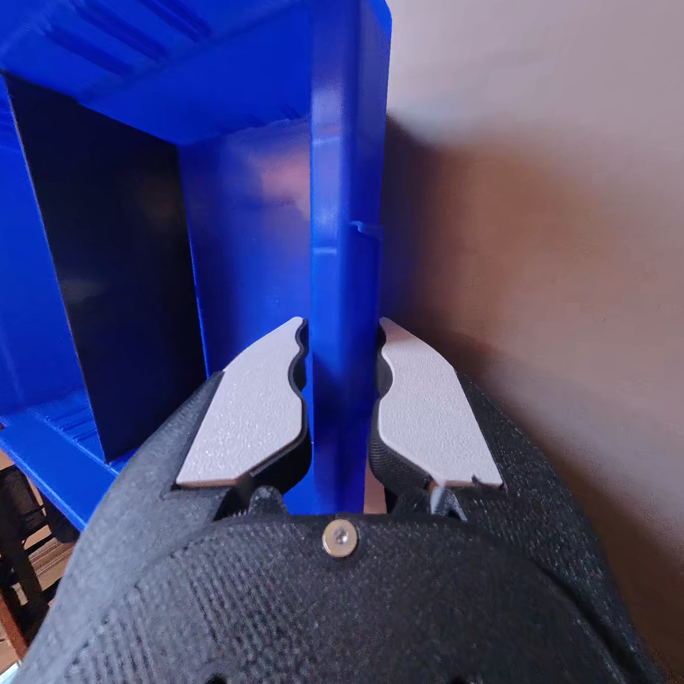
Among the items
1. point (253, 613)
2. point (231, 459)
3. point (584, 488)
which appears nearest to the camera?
point (253, 613)

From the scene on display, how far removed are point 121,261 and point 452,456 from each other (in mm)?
196

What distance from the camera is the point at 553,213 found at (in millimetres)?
104

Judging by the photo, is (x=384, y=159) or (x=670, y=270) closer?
(x=670, y=270)

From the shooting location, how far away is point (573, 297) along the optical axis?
107 mm

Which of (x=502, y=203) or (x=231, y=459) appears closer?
(x=231, y=459)

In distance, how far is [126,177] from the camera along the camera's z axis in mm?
161

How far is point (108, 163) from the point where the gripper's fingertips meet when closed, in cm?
15.2

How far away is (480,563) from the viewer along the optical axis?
0.154 feet

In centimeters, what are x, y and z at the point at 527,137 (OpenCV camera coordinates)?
(6.6, -7.3, 10.2)

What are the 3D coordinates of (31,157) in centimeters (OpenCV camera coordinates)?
(-14.2, -8.5, 13.1)

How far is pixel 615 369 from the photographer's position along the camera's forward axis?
107 mm

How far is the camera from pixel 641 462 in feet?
0.360

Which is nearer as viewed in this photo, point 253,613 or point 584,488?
point 253,613

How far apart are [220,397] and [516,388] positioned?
0.389 ft

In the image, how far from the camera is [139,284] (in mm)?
175

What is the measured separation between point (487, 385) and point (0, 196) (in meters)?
0.351

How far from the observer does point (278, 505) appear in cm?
5.8

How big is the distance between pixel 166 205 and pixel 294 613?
213 mm

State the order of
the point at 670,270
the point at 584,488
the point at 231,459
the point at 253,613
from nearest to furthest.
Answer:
the point at 253,613, the point at 231,459, the point at 670,270, the point at 584,488

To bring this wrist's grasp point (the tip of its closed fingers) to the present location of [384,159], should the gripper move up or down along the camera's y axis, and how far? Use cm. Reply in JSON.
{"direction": "up", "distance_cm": 7.2}

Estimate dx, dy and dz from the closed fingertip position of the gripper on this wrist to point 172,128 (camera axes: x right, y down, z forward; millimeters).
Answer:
(-94, -110, 15)

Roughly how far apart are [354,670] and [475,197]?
0.136 metres

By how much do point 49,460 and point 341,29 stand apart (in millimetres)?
279

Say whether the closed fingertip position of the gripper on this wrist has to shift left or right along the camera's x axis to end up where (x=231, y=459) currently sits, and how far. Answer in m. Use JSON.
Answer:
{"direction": "left", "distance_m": 0.025}

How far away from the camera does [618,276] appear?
100 mm

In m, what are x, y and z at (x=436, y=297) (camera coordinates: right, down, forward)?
(0.044, -0.020, 0.132)
